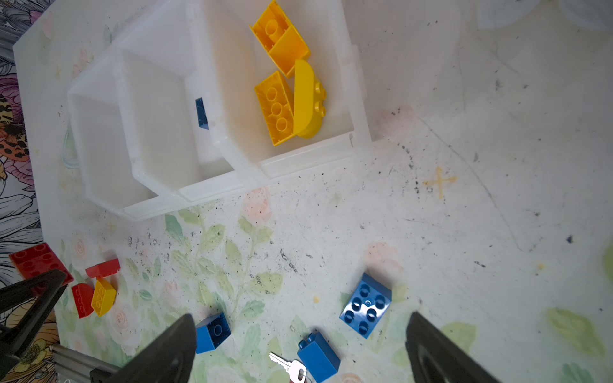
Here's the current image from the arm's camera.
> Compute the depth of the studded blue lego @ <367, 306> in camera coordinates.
About 20.8 cm.
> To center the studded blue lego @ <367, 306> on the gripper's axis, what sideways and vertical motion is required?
Right by 6.3 cm, down by 9.1 cm.
